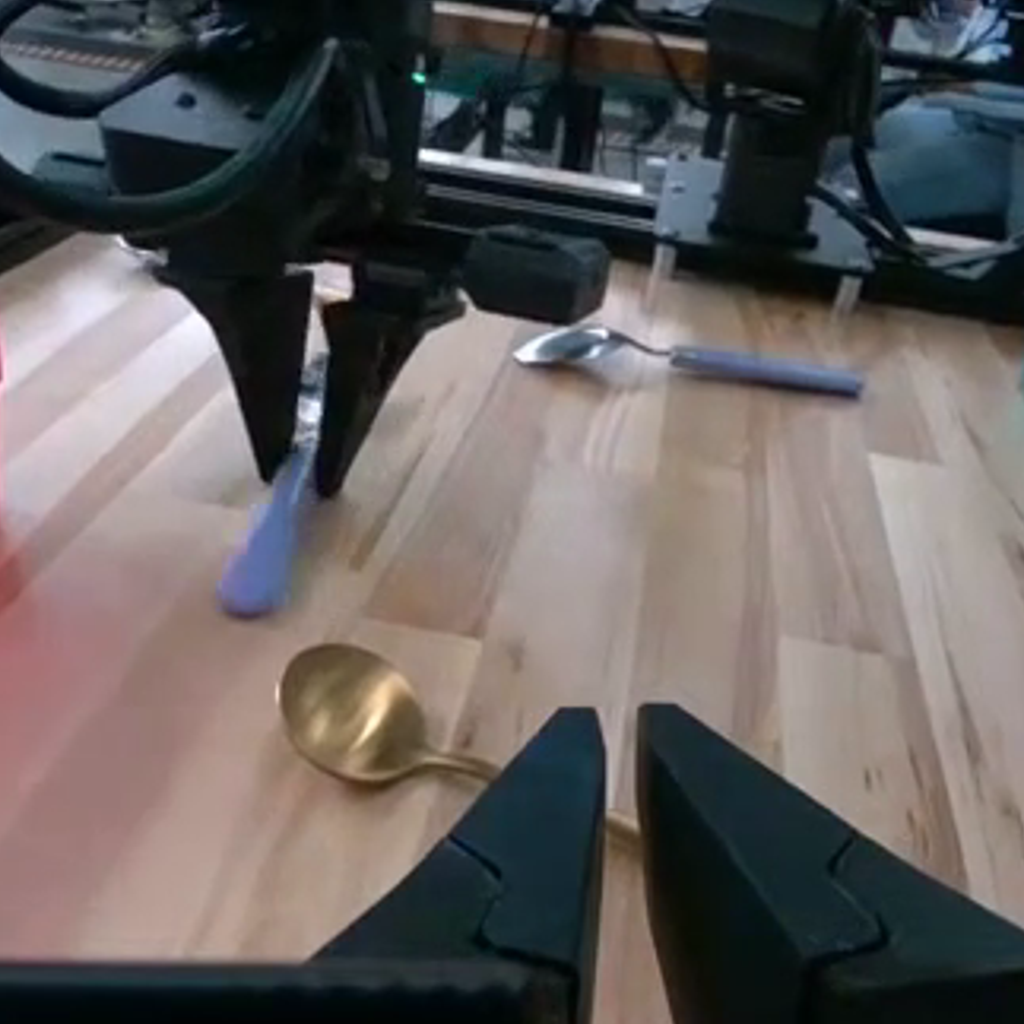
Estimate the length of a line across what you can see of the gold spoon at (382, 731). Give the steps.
Actual size ≈ 2.7 cm
Edge pixels: (338, 777), (415, 697)
Size in the image = √((415 - 338)² + (777 - 697)²) = 111 px
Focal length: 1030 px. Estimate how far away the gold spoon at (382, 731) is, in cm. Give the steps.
Distance from the camera = focal length · actual size / size in the image = 1030 · 2.7 / 111 = 25.1 cm
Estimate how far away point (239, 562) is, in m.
0.31
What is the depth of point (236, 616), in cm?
29.4
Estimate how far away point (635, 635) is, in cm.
30.9
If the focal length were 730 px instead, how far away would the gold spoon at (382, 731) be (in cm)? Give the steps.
Distance from the camera = focal length · actual size / size in the image = 730 · 2.7 / 111 = 17.8 cm
